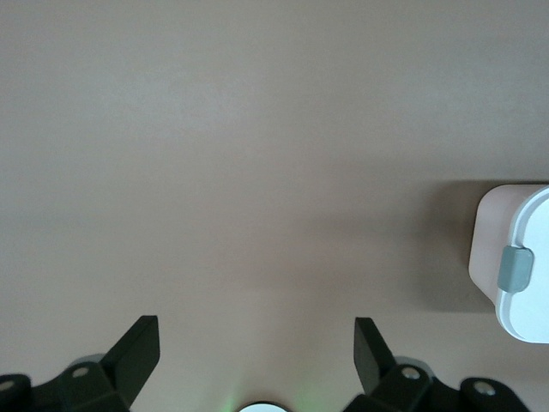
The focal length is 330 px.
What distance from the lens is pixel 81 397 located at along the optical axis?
0.09 m

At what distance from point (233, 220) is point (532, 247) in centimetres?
46.1

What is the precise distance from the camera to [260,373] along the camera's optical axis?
695 mm

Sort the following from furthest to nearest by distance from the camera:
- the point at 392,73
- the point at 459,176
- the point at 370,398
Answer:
the point at 459,176 → the point at 392,73 → the point at 370,398

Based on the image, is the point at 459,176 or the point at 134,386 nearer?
the point at 134,386

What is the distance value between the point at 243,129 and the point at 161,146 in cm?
14.9

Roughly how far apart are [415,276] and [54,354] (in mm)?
760

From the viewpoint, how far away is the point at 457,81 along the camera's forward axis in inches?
21.58

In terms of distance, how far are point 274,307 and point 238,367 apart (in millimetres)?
161

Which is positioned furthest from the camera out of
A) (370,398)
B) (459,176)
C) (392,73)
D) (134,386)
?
(459,176)

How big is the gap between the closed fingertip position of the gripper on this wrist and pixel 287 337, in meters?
0.55

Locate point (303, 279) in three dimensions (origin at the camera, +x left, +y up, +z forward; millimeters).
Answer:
(-50, -134, 640)

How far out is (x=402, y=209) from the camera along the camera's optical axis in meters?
0.60

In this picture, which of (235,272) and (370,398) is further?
(235,272)

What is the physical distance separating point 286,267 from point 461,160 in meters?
0.37

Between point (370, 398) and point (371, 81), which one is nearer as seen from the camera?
point (370, 398)

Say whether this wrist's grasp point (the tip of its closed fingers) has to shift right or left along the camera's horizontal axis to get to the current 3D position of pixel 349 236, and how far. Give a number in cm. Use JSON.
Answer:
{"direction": "right", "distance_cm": 14.5}

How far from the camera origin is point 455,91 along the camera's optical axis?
0.55 metres

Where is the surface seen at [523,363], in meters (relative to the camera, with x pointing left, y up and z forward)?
(-0.502, -0.313, 0.672)

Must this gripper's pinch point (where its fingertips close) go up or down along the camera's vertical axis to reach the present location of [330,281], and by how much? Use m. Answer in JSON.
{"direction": "down", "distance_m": 0.075}

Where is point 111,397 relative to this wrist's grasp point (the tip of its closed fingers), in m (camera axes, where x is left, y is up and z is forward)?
(0.033, 0.013, -0.079)

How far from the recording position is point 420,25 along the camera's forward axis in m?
0.53

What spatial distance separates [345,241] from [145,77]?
1.493 feet

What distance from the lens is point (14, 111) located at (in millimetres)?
581

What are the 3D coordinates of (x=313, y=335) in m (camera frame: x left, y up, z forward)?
(-0.073, -0.253, 0.669)

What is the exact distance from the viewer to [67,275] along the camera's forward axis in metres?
0.65

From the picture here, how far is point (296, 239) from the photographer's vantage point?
24.50 inches
